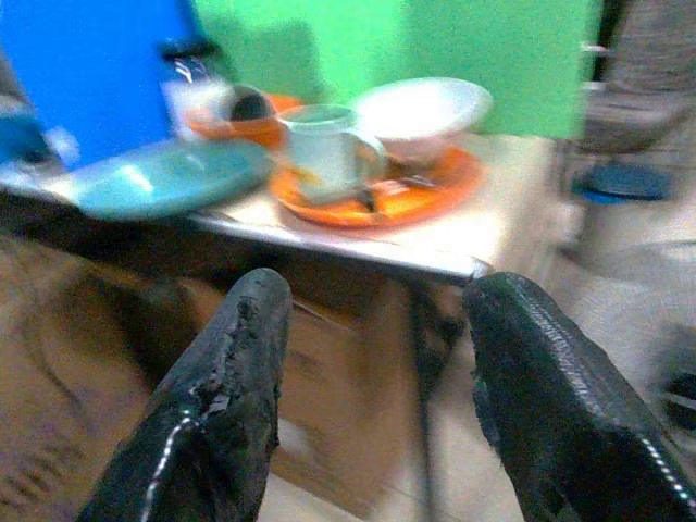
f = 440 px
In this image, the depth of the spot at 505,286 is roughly 8.6 centimetres.
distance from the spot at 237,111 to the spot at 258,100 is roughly 3.4 centimetres
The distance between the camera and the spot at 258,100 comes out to 63.9 centimetres.
